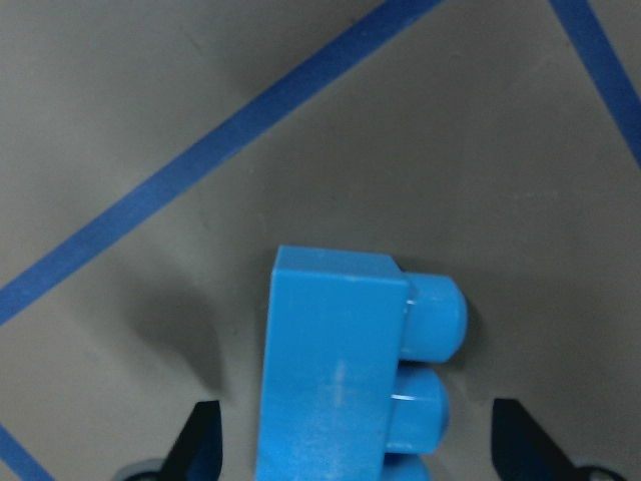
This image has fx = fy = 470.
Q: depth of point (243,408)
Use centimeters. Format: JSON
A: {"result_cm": 17.1}
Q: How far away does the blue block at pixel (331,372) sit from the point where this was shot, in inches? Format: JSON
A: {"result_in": 5.4}
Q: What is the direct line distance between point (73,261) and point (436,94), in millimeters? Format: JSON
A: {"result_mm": 128}
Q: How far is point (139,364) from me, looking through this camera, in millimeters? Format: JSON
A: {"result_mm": 165}
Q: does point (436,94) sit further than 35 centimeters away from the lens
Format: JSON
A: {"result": false}
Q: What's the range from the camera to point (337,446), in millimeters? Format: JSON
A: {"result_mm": 142}
